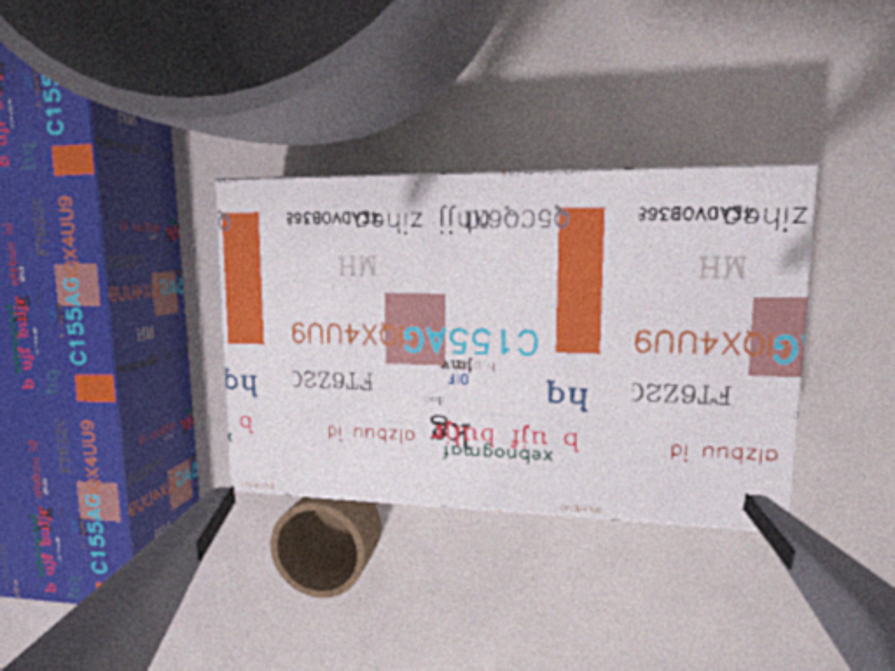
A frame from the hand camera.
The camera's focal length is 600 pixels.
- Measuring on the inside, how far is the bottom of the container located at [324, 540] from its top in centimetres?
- 2.3 cm
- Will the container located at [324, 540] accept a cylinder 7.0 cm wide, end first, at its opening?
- No
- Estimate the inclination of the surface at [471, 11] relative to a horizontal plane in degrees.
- 86°
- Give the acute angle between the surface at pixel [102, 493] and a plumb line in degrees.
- 90°
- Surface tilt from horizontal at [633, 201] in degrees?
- 0°
